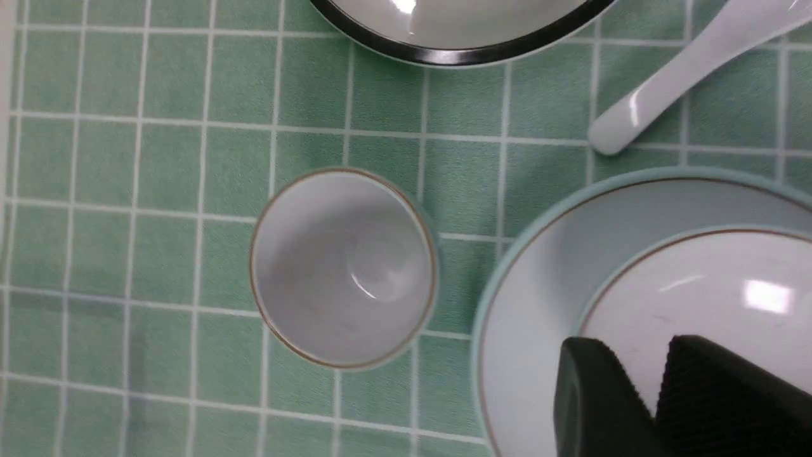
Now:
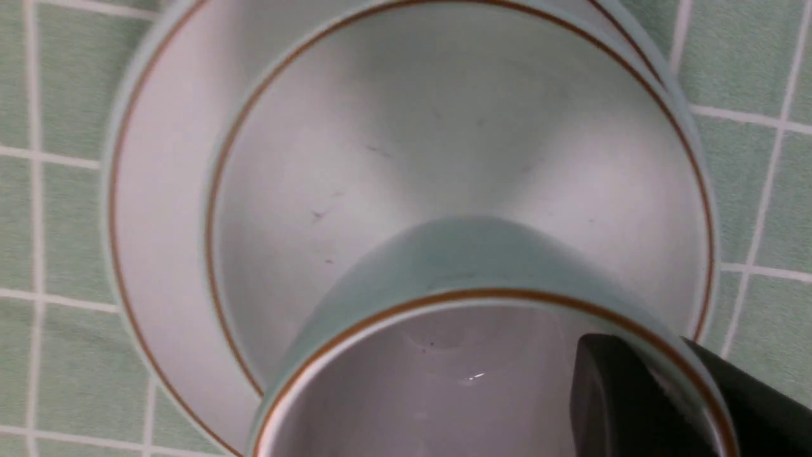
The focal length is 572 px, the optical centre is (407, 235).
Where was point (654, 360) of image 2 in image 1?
on the gripper
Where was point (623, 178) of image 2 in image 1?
out of view
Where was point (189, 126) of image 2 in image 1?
[527, 307]
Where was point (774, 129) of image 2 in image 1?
out of view
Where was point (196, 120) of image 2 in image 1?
[532, 302]
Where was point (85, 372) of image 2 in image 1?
out of view
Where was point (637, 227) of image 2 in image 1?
out of view
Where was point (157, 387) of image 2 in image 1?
out of view
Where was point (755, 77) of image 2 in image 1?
out of view
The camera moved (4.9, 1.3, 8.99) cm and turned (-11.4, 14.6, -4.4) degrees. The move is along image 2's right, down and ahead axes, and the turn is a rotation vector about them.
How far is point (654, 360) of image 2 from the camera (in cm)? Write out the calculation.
Match in image 1: it moves with the camera, so can't triangulate
Estimated depth: about 10.4 cm
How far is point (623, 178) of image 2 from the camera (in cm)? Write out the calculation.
Match in image 1: out of view, so can't triangulate
Estimated depth: about 17.5 cm
